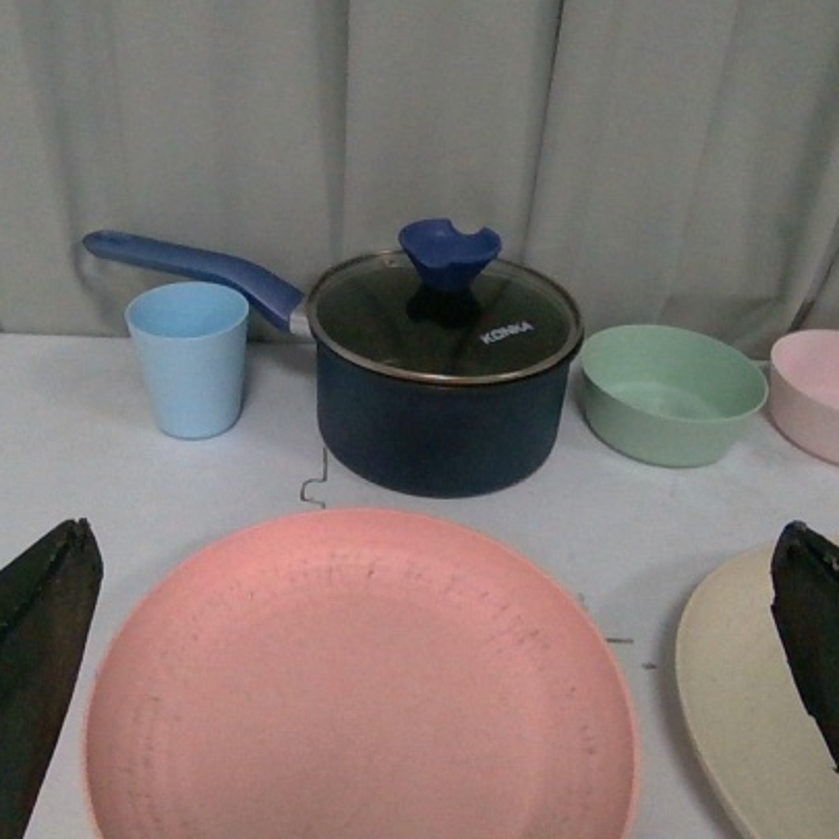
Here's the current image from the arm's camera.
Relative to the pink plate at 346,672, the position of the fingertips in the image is higher.
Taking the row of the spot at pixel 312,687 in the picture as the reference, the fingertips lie above it.
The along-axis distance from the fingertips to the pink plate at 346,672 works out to 18 centimeters.
